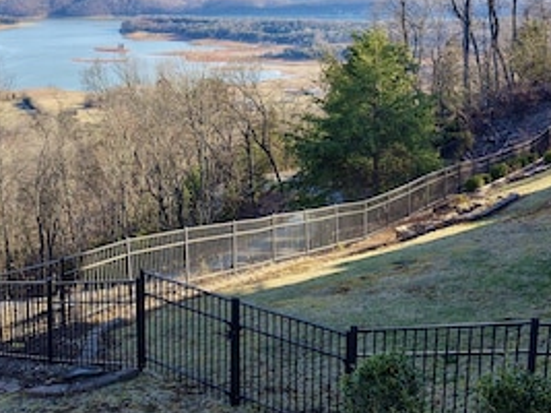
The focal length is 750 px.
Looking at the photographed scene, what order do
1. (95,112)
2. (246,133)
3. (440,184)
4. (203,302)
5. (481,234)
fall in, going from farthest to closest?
(95,112) > (246,133) > (440,184) > (481,234) > (203,302)

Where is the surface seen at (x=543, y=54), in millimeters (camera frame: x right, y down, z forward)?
(14352, -8157, 40578)

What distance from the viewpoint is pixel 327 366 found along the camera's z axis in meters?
9.31

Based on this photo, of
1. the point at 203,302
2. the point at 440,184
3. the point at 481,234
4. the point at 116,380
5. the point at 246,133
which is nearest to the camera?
the point at 116,380

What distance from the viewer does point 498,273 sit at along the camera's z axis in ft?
42.0

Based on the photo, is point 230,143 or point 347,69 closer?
point 347,69

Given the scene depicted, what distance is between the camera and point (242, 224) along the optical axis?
18.0m

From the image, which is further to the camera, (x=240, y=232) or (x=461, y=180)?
(x=461, y=180)

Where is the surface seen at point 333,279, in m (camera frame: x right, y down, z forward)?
(1.17, 1.49, 15.49)

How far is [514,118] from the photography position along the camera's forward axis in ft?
121

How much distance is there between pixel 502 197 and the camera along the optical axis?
69.0 feet

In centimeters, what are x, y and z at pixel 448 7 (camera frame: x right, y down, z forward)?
(1109, -1281, 4832)

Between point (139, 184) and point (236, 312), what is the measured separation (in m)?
33.6

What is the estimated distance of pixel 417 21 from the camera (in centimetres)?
4906

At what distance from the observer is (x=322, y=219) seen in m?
19.7

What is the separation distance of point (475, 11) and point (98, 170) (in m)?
25.9

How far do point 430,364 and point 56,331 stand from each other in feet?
20.5

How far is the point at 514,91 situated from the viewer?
1547 inches

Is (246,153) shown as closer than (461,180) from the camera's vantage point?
No

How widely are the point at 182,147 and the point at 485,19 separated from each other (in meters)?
21.5

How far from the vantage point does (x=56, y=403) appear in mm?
8015

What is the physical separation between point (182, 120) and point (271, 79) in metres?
15.3

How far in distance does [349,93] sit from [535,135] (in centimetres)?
949
